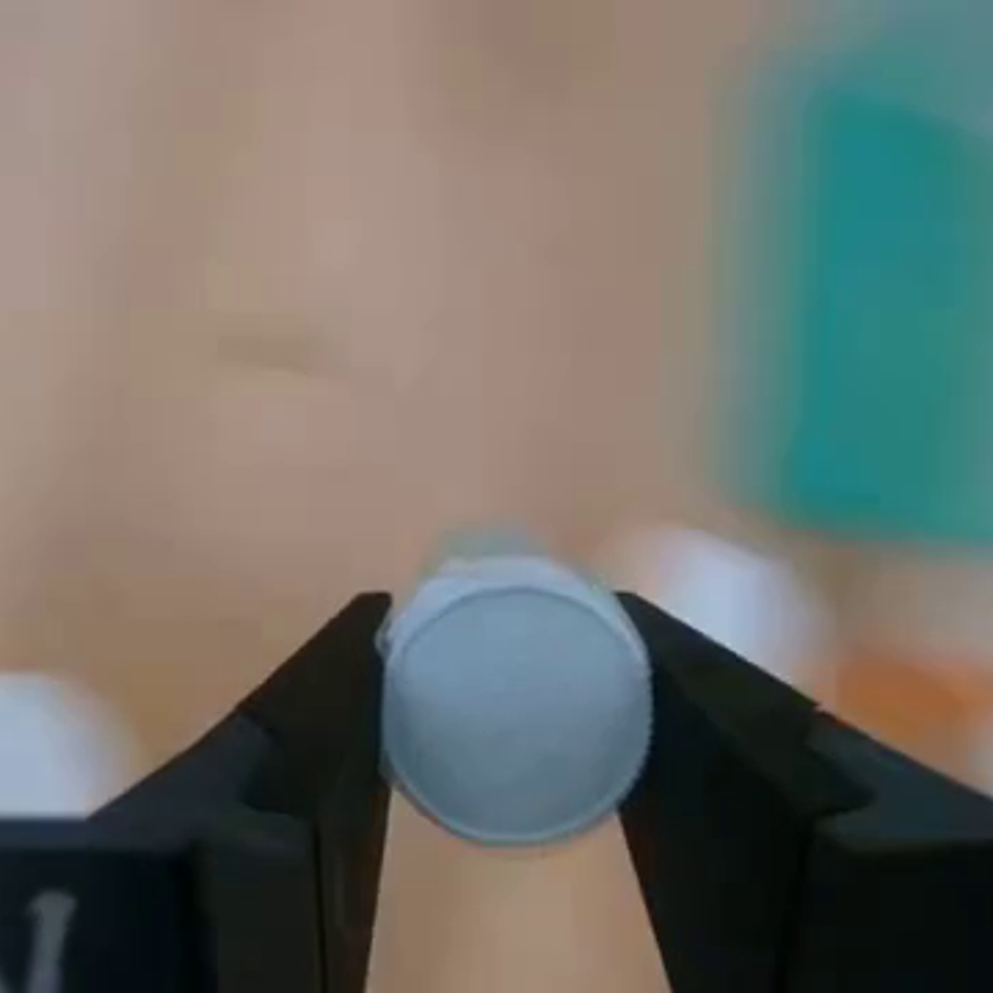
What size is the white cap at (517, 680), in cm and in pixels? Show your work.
Actual size ≈ 2.7 cm
Opposite edges: (517, 555), (517, 842)
Size in the image = 842 - 555 = 287 px
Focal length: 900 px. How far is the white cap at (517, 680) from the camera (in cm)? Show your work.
Depth = focal length · actual size / size in the image = 900 · 2.7 / 287 = 8.5 cm
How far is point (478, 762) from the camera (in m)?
0.08
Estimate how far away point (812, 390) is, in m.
0.30
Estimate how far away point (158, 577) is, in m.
0.23
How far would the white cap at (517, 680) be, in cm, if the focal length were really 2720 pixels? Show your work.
Depth = focal length · actual size / size in the image = 2720 · 2.7 / 287 = 25.6 cm
